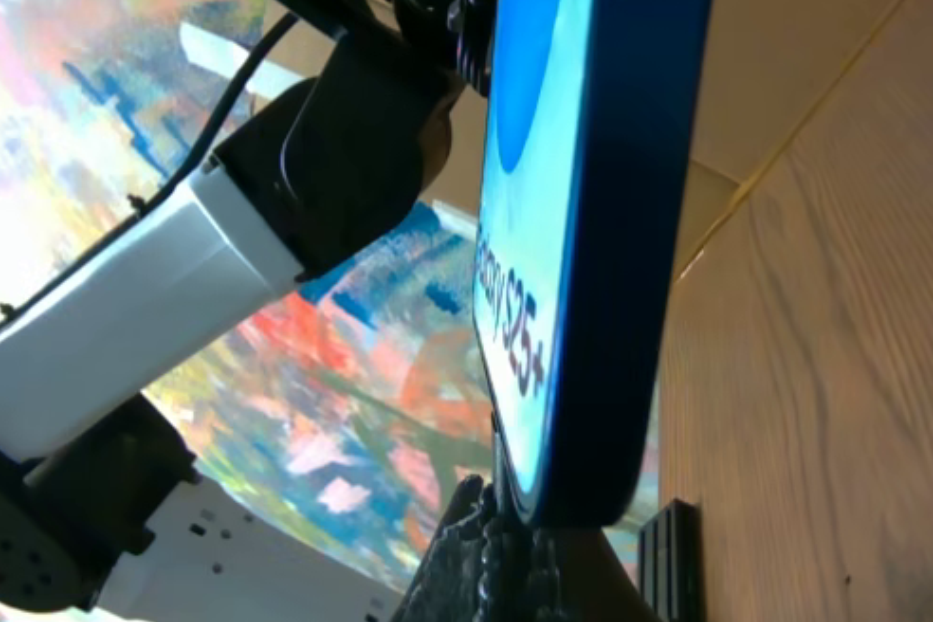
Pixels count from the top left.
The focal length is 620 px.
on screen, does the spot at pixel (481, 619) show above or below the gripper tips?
below

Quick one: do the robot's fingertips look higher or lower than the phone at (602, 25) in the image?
lower

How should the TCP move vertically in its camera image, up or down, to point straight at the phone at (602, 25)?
up

